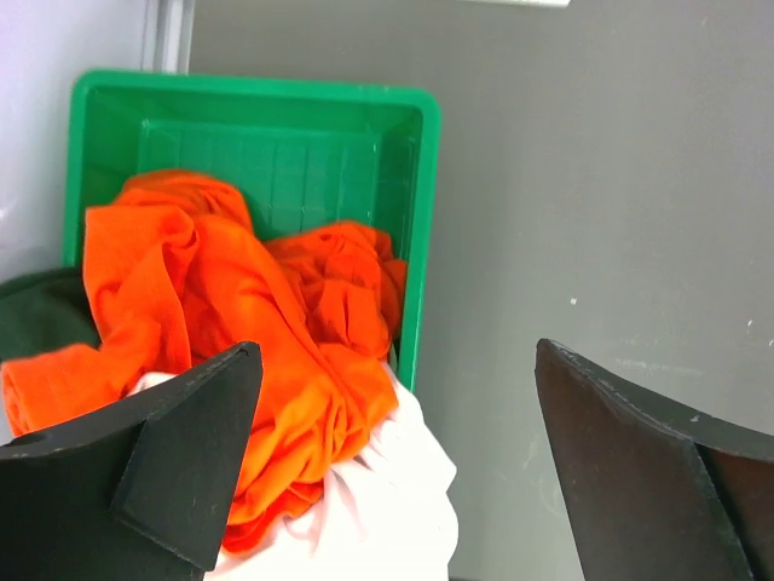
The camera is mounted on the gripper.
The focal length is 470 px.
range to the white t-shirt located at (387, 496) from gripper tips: 16 cm
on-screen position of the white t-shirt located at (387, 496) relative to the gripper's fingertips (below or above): below
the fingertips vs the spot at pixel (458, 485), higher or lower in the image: higher
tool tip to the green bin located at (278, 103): 24 cm
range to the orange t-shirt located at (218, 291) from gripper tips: 18 cm
